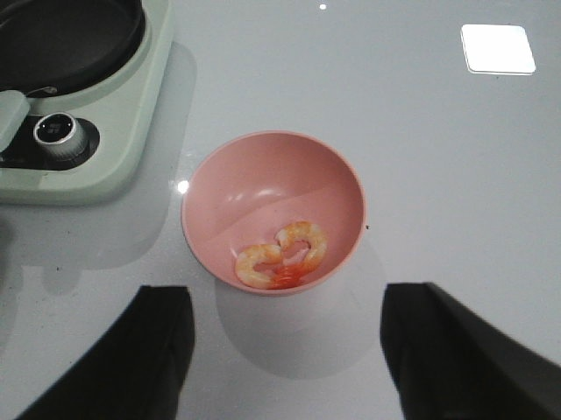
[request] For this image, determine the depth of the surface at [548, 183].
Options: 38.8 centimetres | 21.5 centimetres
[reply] 38.8 centimetres
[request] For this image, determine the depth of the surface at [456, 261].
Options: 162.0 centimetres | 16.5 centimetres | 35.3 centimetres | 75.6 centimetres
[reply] 35.3 centimetres
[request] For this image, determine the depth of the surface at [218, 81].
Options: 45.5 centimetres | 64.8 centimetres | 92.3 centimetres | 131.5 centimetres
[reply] 45.5 centimetres
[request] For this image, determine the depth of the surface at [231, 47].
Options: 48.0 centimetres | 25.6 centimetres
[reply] 48.0 centimetres
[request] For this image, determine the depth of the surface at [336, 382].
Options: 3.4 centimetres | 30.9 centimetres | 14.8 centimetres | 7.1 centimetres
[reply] 30.9 centimetres
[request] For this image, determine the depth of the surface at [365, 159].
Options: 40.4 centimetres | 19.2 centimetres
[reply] 40.4 centimetres
